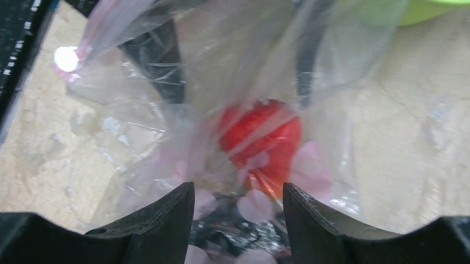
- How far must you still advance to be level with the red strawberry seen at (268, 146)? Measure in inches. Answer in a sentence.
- The forward distance from the fingertips along the gripper's axis to the red strawberry seen at (268, 146) is 1.8 in.
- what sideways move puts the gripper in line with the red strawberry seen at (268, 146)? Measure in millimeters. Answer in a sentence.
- The left/right displacement of the red strawberry seen at (268, 146) relative to the tool tip is 22 mm to the right.
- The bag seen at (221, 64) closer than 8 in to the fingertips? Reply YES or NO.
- YES
